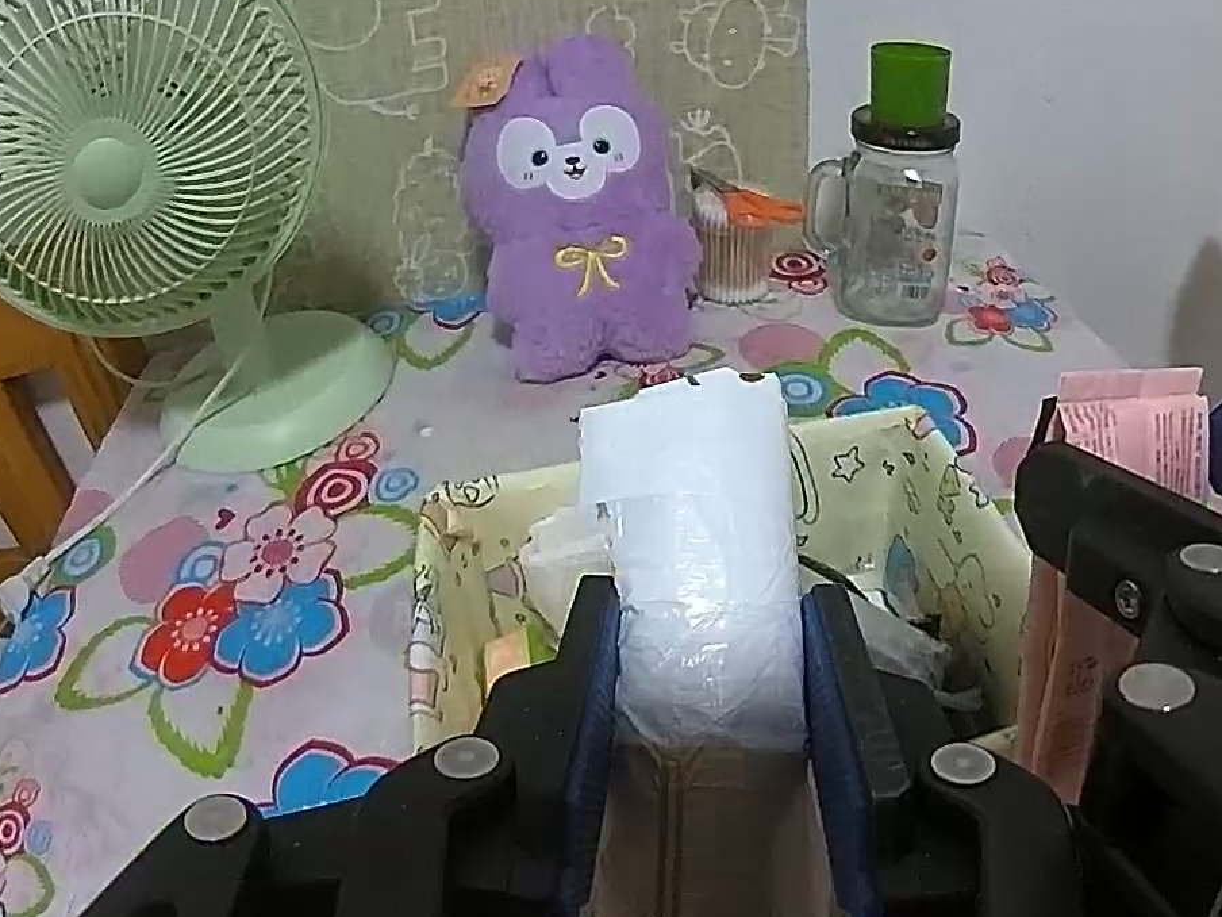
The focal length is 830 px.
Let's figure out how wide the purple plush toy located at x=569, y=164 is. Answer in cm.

12.3

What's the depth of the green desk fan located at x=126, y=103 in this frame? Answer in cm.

29.1

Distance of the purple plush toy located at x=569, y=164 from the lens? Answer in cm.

49.3

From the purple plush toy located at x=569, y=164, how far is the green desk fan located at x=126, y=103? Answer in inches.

10.6

